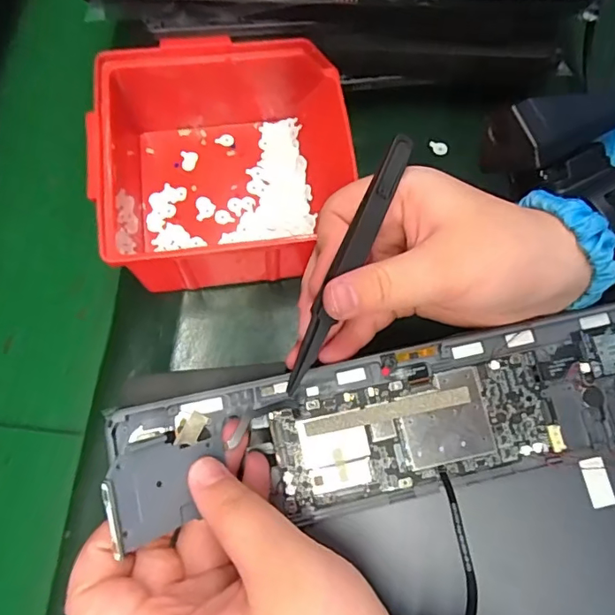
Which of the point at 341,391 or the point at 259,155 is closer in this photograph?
the point at 341,391

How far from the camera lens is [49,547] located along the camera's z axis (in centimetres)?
29.2

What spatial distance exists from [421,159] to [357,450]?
7.93 inches

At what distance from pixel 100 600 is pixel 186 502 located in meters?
0.040

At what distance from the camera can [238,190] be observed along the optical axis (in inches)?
12.40

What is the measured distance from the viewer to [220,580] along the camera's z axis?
0.181 m

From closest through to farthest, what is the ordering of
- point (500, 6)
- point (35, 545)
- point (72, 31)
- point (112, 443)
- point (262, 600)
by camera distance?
point (262, 600) < point (112, 443) < point (500, 6) < point (35, 545) < point (72, 31)

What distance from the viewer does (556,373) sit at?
0.231 meters

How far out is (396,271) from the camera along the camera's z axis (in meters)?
0.193

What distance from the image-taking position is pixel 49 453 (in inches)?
11.46

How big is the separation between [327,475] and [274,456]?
25 mm

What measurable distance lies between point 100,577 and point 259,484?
0.067 metres

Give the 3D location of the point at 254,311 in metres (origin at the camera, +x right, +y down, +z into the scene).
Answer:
(-0.031, 0.002, 0.301)

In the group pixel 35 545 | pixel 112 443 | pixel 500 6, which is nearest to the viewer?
pixel 112 443

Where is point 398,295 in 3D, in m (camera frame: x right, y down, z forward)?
(0.035, -0.005, 0.194)

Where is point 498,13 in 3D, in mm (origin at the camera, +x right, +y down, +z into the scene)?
(100, -154, 264)

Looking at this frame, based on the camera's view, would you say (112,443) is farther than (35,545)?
No

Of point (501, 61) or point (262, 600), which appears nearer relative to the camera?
point (262, 600)

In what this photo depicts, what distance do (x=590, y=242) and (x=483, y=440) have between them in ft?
0.311

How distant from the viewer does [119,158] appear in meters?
0.315

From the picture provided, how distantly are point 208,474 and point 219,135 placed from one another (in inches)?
8.77

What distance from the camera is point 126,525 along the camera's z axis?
16.9cm

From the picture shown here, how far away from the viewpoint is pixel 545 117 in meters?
0.221
